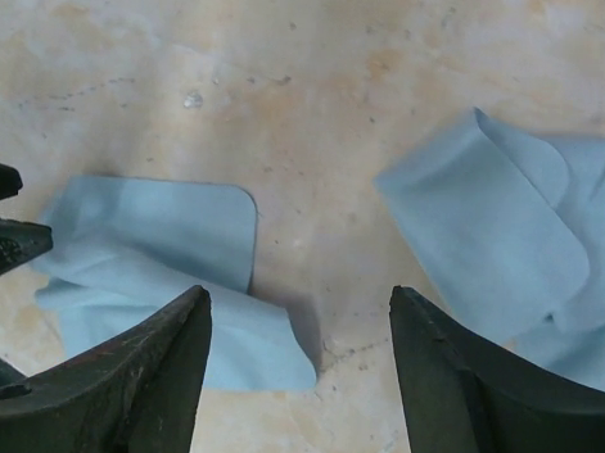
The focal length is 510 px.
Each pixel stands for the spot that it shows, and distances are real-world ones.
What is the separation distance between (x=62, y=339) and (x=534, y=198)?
0.744ft

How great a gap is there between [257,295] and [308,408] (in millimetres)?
53

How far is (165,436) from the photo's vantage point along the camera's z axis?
10.0cm

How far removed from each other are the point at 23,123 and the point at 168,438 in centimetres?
21.2

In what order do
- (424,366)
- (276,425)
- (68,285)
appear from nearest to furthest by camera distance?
(424,366) → (276,425) → (68,285)

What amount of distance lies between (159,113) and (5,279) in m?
0.123

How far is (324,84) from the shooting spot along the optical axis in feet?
0.680

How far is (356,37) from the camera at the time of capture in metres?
0.202

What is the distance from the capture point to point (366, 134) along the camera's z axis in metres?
0.203

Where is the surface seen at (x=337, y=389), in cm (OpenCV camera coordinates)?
(1.5, 6.9, 21.1)

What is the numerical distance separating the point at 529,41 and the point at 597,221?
70mm

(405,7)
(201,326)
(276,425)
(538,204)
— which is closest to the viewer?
(201,326)

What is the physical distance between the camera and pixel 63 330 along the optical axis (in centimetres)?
25.3

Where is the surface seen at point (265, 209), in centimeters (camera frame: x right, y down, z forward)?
(-1.6, -0.7, 21.7)

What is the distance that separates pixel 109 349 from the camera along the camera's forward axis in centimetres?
9.5

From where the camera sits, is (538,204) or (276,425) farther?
(276,425)

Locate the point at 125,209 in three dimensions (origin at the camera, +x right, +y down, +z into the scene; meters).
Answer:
(-0.083, -0.008, 0.238)

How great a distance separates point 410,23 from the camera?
0.642 ft

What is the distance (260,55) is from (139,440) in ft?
0.558

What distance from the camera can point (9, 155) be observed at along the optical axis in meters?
0.258

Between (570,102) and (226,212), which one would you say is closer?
(570,102)

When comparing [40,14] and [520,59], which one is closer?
[520,59]

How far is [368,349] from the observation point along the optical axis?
8.13 inches
